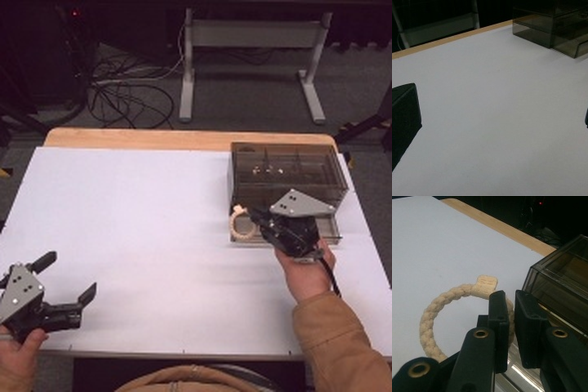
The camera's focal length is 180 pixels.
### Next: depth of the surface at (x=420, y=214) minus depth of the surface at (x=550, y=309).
approximately 27.6 centimeters

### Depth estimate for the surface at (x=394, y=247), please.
approximately 34.0 centimeters

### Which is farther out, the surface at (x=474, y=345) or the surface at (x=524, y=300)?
the surface at (x=524, y=300)

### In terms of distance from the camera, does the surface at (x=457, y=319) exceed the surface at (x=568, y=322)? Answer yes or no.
yes

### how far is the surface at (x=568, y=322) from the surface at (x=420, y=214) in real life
approximately 44.9 centimeters

